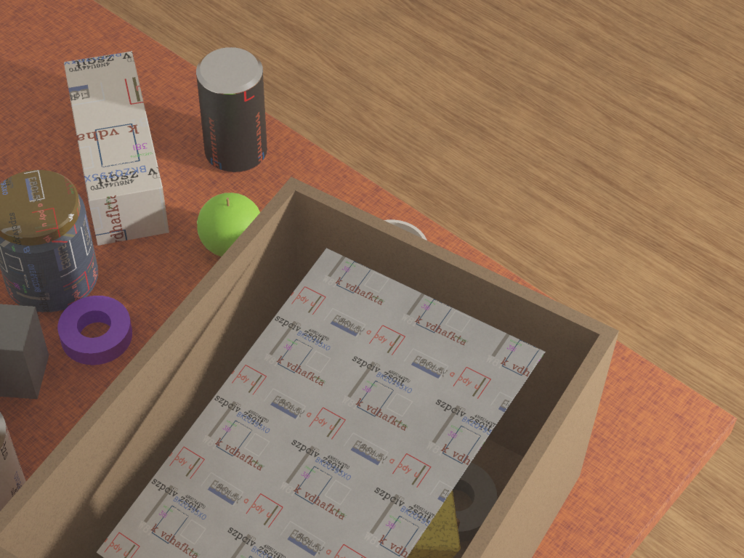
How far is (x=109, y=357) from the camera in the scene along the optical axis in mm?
1308

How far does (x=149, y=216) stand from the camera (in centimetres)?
138.3

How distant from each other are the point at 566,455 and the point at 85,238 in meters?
0.498

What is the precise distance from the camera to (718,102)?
8.593 feet

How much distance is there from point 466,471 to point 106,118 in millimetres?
518

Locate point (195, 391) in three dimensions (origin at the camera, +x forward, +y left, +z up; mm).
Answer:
(1153, 145, -93)

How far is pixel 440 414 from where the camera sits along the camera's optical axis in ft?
3.340

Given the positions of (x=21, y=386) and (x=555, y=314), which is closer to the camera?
(x=555, y=314)

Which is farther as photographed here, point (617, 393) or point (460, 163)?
point (460, 163)

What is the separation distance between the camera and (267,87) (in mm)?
2620

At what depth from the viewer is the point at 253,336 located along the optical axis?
1213 mm

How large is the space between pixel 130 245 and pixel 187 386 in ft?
1.005

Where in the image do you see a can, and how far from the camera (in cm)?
(232, 109), 138.5 cm

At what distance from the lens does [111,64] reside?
1461 mm

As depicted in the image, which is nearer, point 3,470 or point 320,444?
point 320,444

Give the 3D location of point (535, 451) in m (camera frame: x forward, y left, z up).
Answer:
(1.006, -0.118, -0.124)

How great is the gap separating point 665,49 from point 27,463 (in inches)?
71.21

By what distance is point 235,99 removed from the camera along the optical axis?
1.375 metres
